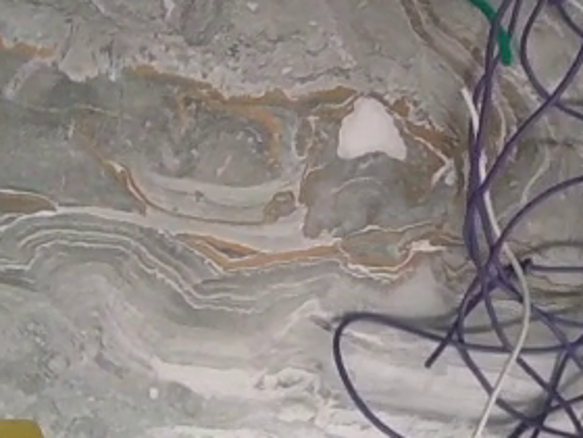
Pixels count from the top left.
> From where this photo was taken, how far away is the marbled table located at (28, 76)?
198 mm.
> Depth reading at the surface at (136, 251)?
209 mm.
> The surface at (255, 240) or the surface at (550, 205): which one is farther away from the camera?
The surface at (550, 205).
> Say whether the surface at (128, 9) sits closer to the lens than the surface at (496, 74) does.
Yes.
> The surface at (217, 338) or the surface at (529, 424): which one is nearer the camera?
The surface at (217, 338).
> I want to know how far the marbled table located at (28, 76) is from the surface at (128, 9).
29 mm.
